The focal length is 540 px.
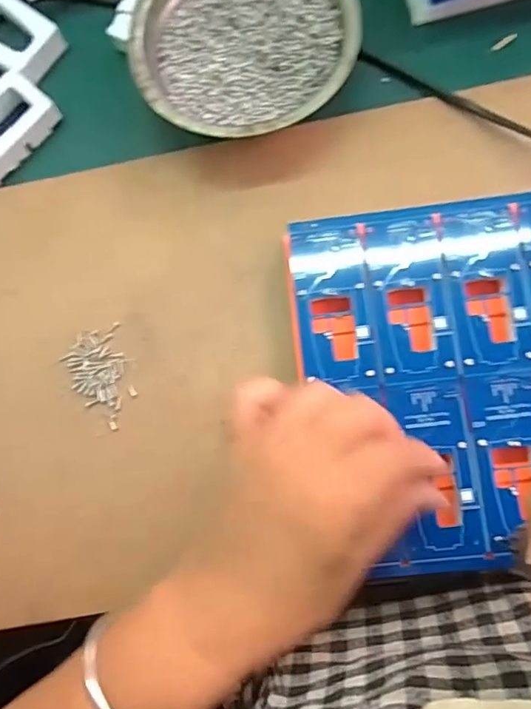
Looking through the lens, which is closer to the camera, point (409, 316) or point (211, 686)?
point (211, 686)

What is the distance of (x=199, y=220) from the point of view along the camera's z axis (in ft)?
1.090

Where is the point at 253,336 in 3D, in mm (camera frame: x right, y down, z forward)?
(-7, -10, 313)

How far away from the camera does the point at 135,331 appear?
31.9 cm

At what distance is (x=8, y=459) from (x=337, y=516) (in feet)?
0.691

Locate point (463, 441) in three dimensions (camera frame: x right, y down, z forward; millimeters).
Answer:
(101, 44, 273)

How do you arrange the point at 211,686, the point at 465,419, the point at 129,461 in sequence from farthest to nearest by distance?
the point at 129,461 → the point at 465,419 → the point at 211,686

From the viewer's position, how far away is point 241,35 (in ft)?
1.116

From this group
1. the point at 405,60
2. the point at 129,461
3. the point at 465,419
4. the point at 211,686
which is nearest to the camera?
the point at 211,686

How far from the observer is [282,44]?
332mm

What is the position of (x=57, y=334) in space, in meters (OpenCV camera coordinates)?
(-0.123, -0.012, 0.321)

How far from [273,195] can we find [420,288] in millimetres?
105

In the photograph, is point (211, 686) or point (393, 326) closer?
point (211, 686)

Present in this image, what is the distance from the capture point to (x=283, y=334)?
0.312 meters

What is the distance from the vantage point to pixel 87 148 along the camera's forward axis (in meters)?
0.368

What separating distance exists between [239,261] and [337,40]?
0.136 meters

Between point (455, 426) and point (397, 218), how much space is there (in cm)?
11.6

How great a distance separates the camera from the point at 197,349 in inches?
12.31

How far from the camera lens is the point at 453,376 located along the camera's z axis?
28.1 cm

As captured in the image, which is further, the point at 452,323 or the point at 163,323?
the point at 163,323

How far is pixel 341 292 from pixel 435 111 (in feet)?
0.435

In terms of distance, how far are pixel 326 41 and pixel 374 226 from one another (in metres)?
0.114

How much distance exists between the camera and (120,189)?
33.8cm
